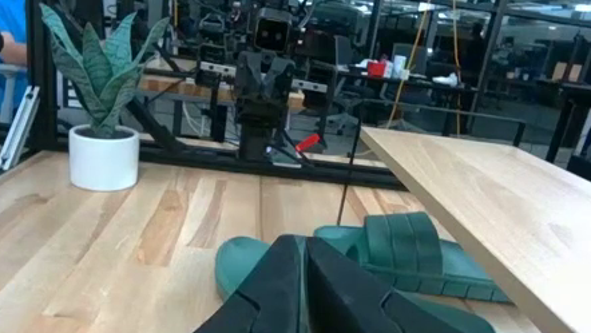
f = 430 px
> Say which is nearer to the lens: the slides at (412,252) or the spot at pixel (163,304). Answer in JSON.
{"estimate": "spot at pixel (163,304)"}
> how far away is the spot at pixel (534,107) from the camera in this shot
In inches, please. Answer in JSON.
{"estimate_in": 178.9}
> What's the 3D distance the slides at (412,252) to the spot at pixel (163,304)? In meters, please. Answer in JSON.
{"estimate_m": 0.256}
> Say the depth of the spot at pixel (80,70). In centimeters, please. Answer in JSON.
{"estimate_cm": 55.6}
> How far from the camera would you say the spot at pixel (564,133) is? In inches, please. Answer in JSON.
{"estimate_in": 156.0}
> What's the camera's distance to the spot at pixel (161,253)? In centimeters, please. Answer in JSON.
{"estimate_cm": 46.7}
